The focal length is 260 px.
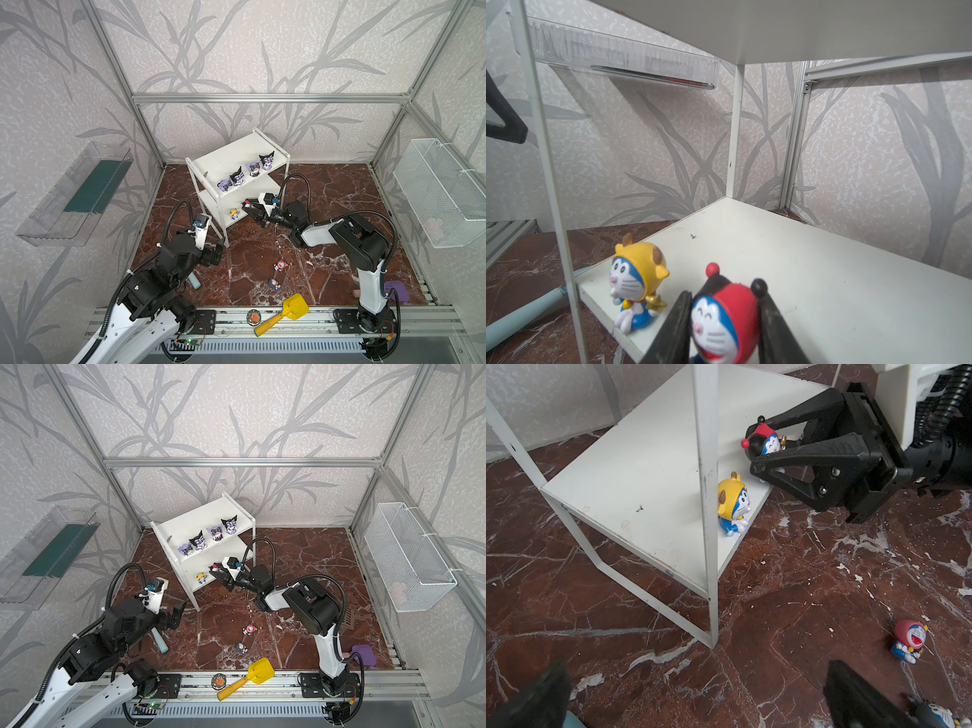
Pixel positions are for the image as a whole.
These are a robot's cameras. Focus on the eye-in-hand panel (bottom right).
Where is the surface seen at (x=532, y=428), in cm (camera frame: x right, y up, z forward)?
(-42.8, 24.0, 51.2)

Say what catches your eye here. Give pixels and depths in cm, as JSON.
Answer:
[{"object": "yellow toy", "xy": [733, 504], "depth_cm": 19.0}]

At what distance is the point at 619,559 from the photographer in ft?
1.28

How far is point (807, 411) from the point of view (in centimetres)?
22.1

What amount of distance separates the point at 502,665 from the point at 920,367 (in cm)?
48.7

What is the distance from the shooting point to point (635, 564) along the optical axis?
0.39 metres

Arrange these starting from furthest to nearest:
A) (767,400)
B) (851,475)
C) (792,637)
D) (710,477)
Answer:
(792,637) → (767,400) → (851,475) → (710,477)

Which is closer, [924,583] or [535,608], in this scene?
[535,608]

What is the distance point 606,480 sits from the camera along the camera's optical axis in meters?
0.25

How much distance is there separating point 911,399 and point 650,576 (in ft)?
1.09

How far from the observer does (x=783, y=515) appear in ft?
1.44

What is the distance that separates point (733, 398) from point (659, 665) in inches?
12.59

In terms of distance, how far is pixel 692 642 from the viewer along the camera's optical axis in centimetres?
33.7

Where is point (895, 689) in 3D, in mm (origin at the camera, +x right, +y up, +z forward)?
(179, -145, 325)

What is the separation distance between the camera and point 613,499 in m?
0.23

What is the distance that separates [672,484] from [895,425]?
181 millimetres

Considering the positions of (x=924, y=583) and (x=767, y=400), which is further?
(x=924, y=583)

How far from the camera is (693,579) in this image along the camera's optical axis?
20.0cm
